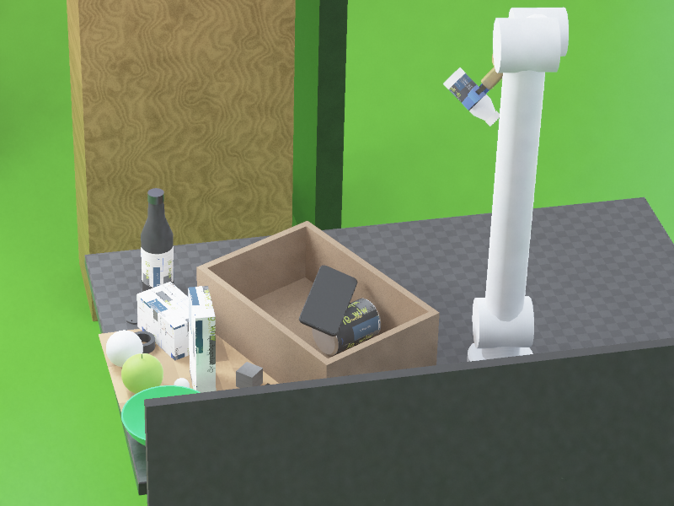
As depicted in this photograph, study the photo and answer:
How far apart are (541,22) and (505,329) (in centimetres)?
60.3

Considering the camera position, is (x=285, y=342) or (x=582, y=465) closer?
(x=582, y=465)

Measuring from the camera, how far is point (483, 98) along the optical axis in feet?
14.332

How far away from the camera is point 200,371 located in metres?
3.993

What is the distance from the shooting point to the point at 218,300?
4157 mm

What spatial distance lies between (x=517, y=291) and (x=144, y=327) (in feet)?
2.309

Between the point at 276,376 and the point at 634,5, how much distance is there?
129.94 inches

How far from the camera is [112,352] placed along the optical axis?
13.387 ft

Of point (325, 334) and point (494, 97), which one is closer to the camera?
point (325, 334)

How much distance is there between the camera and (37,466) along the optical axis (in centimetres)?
512.2

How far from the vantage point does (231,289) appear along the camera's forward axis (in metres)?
4.121

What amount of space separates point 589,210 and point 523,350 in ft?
1.837

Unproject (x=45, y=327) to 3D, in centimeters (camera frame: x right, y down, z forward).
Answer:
(-71.3, 18.3, 556.8)

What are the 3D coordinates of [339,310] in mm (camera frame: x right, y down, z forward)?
(5, 105, 4134)

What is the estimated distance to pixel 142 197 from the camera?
5422mm

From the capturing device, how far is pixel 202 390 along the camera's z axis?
401.7cm

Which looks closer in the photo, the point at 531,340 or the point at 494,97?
the point at 531,340
